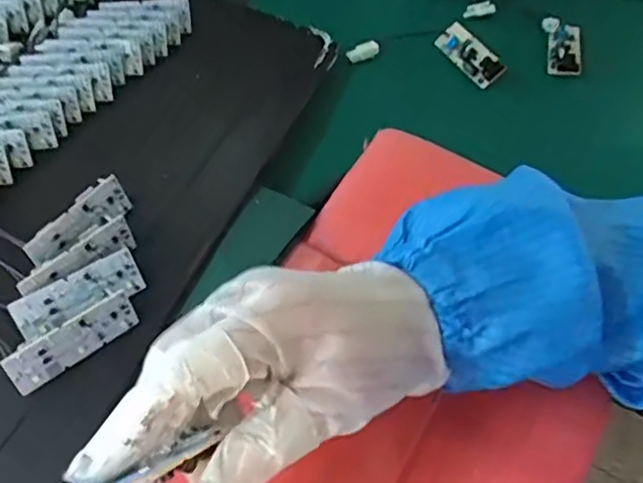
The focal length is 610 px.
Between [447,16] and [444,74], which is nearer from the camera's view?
[444,74]

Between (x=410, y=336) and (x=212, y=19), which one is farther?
(x=212, y=19)

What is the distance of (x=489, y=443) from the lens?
31.5 centimetres

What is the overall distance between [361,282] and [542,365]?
0.310ft

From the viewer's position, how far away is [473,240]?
0.874 ft

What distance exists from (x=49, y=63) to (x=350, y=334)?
0.312 meters

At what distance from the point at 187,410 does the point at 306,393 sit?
0.043m

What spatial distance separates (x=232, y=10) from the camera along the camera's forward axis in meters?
0.498

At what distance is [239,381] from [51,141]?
0.845 feet

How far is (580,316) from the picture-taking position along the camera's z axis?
0.268 meters

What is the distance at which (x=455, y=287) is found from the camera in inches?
10.08

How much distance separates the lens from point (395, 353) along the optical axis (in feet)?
0.760

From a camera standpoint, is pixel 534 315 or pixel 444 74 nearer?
pixel 534 315

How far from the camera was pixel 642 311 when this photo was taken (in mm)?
302

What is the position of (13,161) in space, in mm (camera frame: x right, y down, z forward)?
(-190, -50, 370)

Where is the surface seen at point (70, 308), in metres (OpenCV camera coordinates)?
(-0.130, 0.035, 0.312)

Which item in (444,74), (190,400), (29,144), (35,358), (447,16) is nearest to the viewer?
(190,400)

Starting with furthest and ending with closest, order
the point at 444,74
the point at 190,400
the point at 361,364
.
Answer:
the point at 444,74, the point at 361,364, the point at 190,400

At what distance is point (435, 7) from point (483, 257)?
38.9cm

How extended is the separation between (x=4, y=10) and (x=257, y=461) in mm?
402

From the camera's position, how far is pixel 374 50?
0.499m

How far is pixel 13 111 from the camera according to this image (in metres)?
0.376

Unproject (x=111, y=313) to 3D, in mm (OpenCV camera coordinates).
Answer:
(-107, 37, 307)
